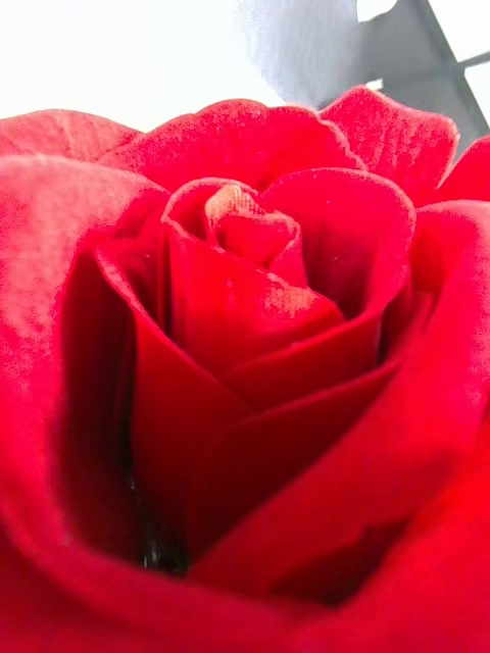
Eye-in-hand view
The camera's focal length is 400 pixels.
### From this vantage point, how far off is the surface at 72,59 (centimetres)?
25.7 centimetres

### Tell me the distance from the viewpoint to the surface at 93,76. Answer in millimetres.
266 millimetres

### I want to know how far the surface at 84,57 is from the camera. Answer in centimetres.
26.1 centimetres

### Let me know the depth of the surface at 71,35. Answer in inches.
10.0 inches

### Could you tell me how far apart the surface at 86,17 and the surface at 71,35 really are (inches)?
0.7 inches

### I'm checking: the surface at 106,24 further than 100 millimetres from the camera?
Yes

